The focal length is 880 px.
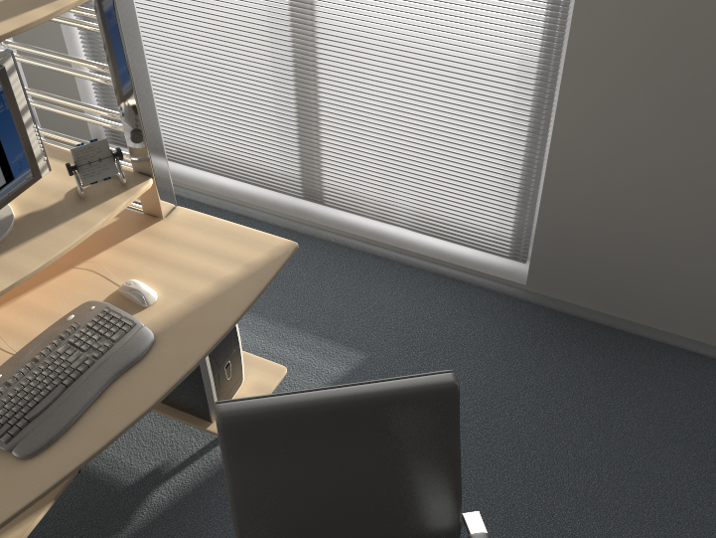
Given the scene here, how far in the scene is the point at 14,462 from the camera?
1988 mm

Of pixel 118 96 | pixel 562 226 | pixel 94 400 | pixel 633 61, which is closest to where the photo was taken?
pixel 94 400

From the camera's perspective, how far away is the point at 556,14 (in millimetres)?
2672

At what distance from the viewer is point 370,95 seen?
3.17 m

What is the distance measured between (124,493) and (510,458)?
4.07 feet

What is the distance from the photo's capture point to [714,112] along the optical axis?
2586mm

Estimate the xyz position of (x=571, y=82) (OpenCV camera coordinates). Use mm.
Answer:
(649, -568, 2717)

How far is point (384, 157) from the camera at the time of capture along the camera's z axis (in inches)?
130

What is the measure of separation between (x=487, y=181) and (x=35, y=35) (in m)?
1.95

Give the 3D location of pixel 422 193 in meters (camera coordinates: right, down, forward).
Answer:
(0.24, -0.28, 3.35)

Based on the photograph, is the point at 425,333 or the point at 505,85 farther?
the point at 425,333

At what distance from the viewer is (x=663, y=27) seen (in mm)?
2489

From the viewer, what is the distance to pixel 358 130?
130 inches

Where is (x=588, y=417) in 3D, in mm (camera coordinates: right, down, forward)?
(769, 495, 2960)

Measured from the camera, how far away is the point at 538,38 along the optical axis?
8.98 feet

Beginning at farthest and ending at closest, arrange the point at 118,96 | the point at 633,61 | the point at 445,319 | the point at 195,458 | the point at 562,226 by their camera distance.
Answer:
1. the point at 445,319
2. the point at 562,226
3. the point at 195,458
4. the point at 633,61
5. the point at 118,96

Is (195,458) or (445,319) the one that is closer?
(195,458)

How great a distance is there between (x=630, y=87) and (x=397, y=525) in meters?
1.52

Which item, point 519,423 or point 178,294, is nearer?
point 178,294

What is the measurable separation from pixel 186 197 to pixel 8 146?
5.15 feet

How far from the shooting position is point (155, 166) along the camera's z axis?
8.14ft

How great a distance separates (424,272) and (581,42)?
1156mm

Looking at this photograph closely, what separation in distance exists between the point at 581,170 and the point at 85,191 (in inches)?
61.5
